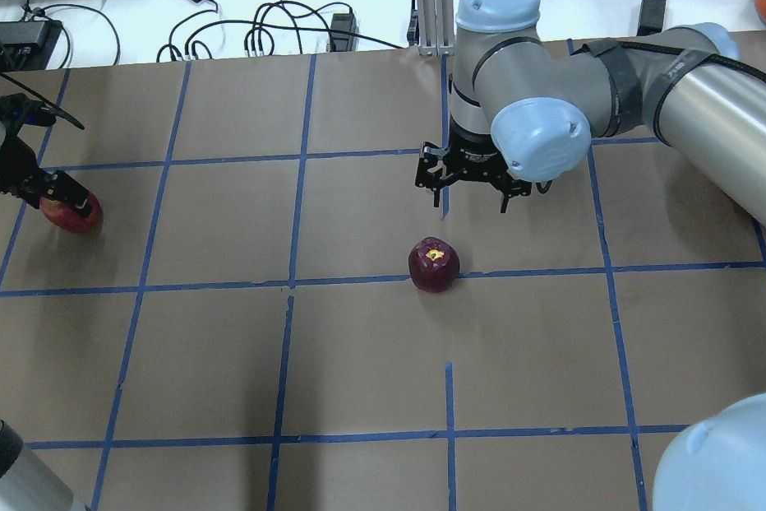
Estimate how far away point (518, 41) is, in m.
0.503
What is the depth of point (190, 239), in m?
0.941
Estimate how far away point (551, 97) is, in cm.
47.0
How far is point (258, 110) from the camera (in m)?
1.041
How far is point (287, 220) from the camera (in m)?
0.941
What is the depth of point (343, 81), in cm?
105.5
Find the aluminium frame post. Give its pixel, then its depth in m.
(436, 7), 0.974 m
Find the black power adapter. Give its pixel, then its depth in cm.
(652, 7), 116.9 cm
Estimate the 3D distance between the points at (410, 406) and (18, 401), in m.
0.574
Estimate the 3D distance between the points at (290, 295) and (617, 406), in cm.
50.6
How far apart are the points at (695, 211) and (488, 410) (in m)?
0.459
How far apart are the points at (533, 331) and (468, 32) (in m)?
0.450
